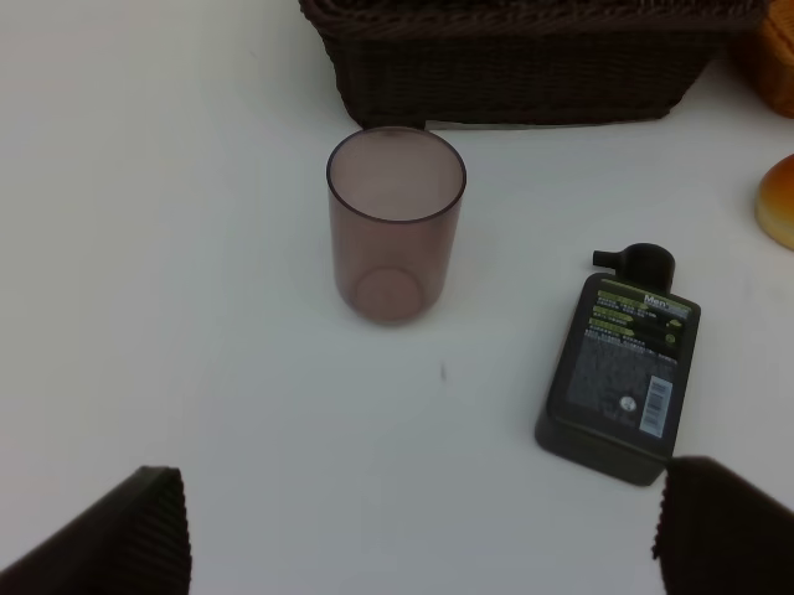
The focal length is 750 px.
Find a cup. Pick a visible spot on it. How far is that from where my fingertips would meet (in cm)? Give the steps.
Where the fingertips would meet: at (424, 486), depth ≈ 12.4 cm
Cup: at (395, 223), depth ≈ 35.4 cm
Ahead = object depth - fingertip depth = 35.4 - 12.4 = 23.0 cm
Right of the fingertips ≈ -0.8 cm
Down from the fingertips ≈ -6.8 cm
Total distance = √(ahead² + right² + down²) = √(23.0² + (-0.8)² + (-6.8)²) = 24.0 cm
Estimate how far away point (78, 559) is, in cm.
9.0
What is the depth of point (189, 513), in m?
0.370
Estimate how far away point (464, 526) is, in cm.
37.4
